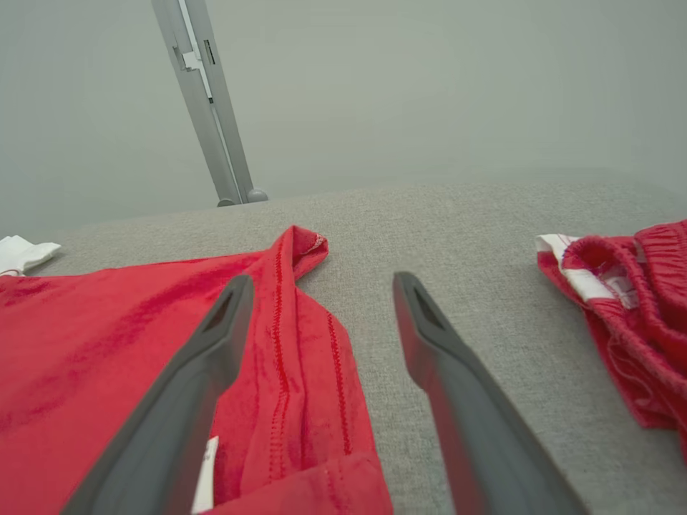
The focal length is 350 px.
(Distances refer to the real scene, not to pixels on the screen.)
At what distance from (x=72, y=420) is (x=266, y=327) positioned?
0.351 feet

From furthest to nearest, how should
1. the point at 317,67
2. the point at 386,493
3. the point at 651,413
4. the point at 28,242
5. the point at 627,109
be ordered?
1. the point at 627,109
2. the point at 317,67
3. the point at 28,242
4. the point at 651,413
5. the point at 386,493

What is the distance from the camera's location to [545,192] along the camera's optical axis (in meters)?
0.332

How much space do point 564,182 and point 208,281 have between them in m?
0.330

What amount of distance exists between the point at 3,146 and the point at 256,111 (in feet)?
1.580

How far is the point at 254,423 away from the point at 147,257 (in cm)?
19.5

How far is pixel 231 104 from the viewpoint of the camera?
0.588 meters

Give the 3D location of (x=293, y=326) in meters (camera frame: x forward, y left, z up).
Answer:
(0.185, 0.026, -0.037)

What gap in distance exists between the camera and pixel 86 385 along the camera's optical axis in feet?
0.580

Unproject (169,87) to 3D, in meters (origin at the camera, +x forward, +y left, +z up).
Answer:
(0.551, 0.284, 0.279)

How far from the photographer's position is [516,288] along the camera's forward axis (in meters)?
0.224

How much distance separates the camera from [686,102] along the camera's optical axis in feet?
2.056

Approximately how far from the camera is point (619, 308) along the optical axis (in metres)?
0.169

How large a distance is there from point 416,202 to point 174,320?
9.01 inches

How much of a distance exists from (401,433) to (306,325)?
0.227 ft

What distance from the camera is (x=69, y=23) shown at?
0.484 metres

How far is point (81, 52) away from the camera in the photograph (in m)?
0.508

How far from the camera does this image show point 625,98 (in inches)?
24.34

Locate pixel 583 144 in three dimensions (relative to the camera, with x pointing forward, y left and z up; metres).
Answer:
(0.665, -0.429, 0.202)

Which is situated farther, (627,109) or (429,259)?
(627,109)

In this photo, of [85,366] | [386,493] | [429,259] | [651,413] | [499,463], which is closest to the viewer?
[499,463]

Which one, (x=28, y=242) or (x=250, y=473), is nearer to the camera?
(x=250, y=473)

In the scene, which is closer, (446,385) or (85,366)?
(446,385)
